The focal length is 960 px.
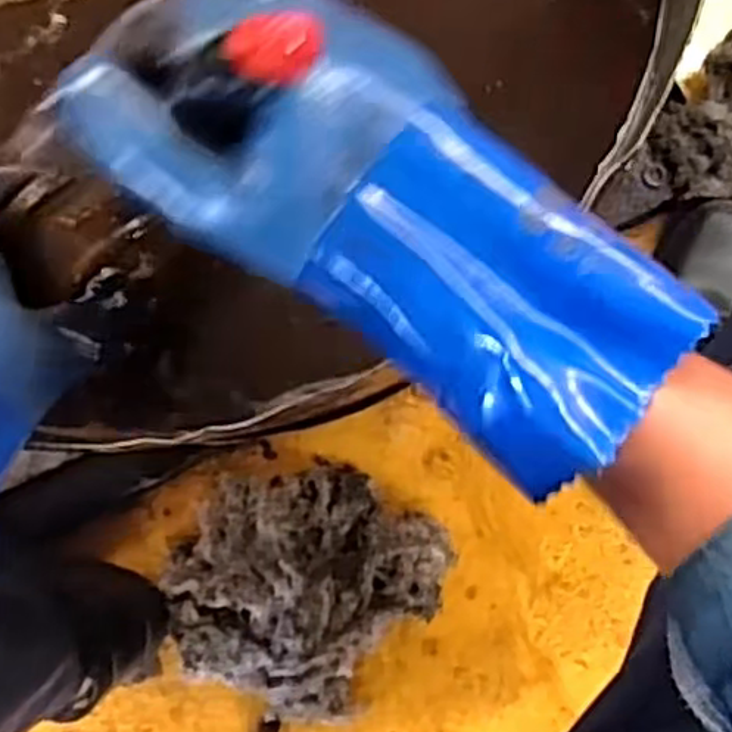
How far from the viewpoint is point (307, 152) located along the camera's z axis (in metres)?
0.290

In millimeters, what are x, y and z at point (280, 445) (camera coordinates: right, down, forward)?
(-63, 62, 780)

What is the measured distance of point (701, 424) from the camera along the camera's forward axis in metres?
0.290

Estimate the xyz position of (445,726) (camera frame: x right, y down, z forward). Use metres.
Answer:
(0.068, 0.287, 0.772)

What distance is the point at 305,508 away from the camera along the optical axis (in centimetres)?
74.1

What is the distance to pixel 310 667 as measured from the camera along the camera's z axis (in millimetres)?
723

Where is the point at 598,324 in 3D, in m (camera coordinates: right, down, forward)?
(0.074, -0.013, 0.292)

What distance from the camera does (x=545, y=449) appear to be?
0.288 m

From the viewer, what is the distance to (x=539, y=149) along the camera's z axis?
481mm

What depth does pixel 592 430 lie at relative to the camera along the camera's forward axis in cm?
28.1

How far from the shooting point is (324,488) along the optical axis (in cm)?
74.8

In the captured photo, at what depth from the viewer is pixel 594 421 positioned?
0.282m
